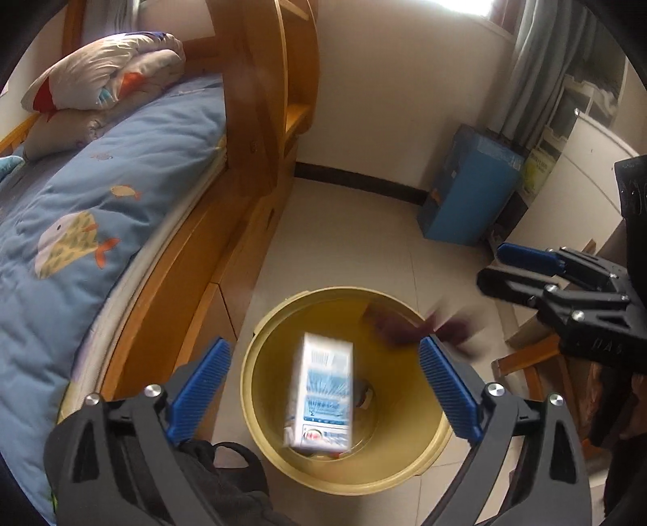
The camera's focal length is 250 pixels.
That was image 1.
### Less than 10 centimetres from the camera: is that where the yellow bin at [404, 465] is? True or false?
false

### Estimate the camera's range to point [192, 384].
about 7.4 centimetres

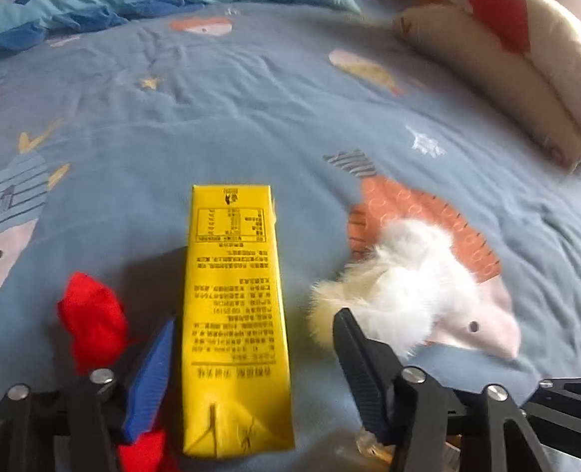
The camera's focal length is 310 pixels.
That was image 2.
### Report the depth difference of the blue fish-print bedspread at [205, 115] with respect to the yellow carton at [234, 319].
about 17.4 centimetres

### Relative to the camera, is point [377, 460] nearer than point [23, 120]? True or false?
true

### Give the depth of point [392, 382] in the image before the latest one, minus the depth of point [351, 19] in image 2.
-23.9 centimetres

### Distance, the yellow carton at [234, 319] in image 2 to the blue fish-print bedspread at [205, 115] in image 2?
about 23.9 centimetres

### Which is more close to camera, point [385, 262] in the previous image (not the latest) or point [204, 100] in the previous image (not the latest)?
point [204, 100] in the previous image (not the latest)

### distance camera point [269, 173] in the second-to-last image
about 40.4 centimetres

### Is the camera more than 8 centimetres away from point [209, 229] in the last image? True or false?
true

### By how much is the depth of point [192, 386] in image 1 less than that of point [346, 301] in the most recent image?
5.9 centimetres

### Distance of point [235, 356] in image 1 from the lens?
about 52.6 centimetres

